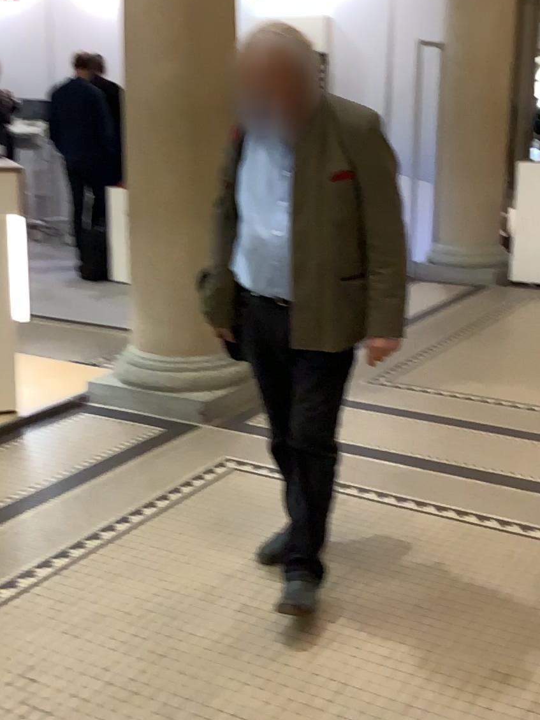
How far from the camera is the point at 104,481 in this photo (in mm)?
4035

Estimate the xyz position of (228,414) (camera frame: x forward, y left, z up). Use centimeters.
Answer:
(476, 19, -25)

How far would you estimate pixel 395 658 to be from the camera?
2.79 metres

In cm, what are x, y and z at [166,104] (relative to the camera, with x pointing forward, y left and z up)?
(460, 47, 117)

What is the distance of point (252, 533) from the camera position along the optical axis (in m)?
3.58

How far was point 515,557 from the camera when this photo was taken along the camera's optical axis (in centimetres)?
341

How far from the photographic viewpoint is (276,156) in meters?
2.88

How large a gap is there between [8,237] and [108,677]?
2.46 metres

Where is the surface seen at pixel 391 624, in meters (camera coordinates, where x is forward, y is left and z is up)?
(2.97, -0.35, -0.77)

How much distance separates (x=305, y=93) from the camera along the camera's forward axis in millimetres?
2807

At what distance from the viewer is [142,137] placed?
4.68m

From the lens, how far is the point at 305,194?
2.84 m

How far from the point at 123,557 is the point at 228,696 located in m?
0.88

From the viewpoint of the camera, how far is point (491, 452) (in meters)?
4.38
